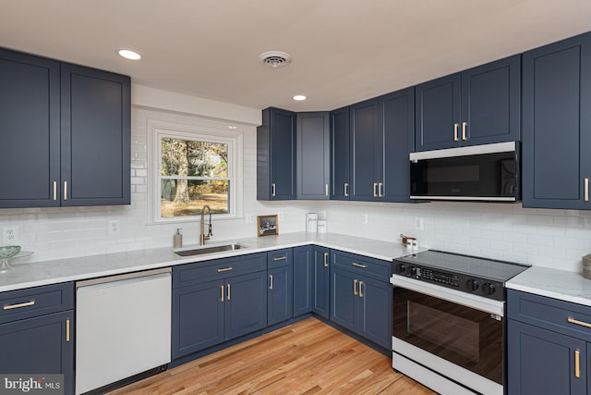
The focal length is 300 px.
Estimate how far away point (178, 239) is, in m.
2.96
